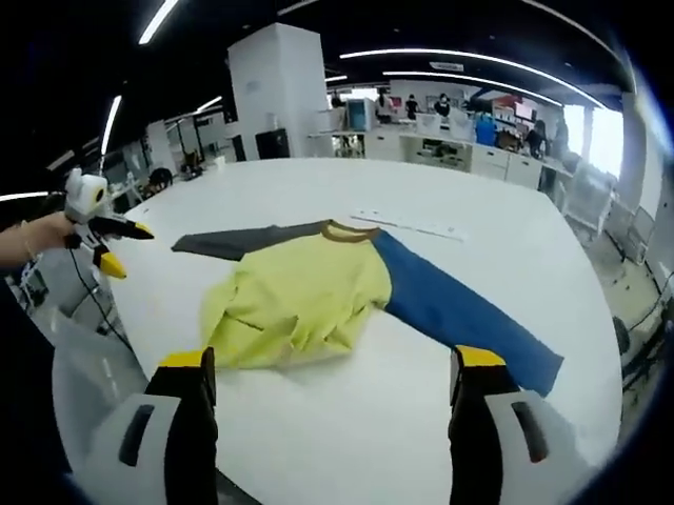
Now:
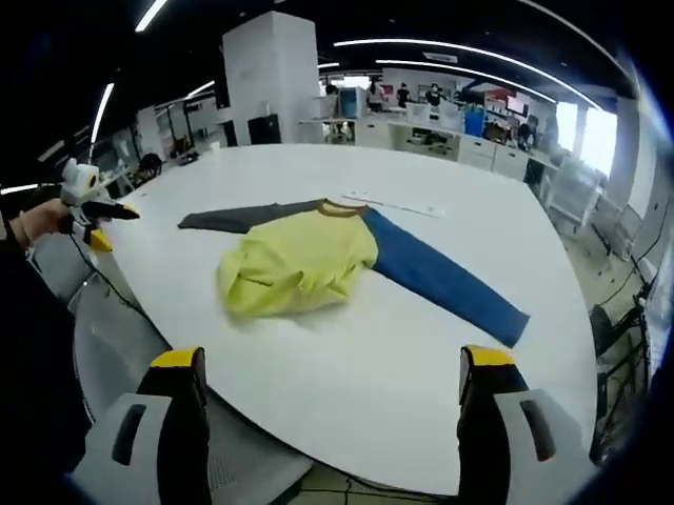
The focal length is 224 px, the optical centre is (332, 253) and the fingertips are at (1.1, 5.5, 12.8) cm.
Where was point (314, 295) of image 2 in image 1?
[310, 349]
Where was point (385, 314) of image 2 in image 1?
[399, 370]
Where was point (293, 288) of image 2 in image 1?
[285, 338]
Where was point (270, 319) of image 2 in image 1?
[259, 372]
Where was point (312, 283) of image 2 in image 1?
[307, 334]
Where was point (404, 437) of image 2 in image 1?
out of view
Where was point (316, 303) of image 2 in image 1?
[313, 357]
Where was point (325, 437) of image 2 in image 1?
out of view
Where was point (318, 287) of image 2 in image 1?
[314, 340]
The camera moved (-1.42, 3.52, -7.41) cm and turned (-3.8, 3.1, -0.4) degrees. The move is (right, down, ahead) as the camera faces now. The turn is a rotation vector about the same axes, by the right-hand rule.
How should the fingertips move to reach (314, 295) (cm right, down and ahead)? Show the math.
Match in image 1: (310, 349)
Lens distortion: too large to triangulate
Estimated depth ≈ 33.0 cm
Right of the camera = (x - centre x) × depth / focal length = (314 - 332) × 33.0 / 224 = -2.7 cm
Down from the camera = (y - centre y) × depth / focal length = (295 - 253) × 33.0 / 224 = 6.2 cm
Offset = (right, down, depth) - fingertips = (-2.7, 6.2, 33.0) - (1.1, 5.5, 12.8) = (-3.8, 0.7, 20.2) cm
Between the fingers? no
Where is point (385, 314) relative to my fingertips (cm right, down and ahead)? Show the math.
Match in image 1: (399, 370)
Lens distortion: too large to triangulate
Estimated depth ≈ 33.0 cm
Right of the camera ≈ 8.3 cm
Down from the camera ≈ 9.4 cm
Offset = (right, down, depth) - fingertips = (8.3, 9.4, 33.0) - (1.1, 5.5, 12.8) = (7.2, 3.9, 20.2) cm
Between the fingers? no
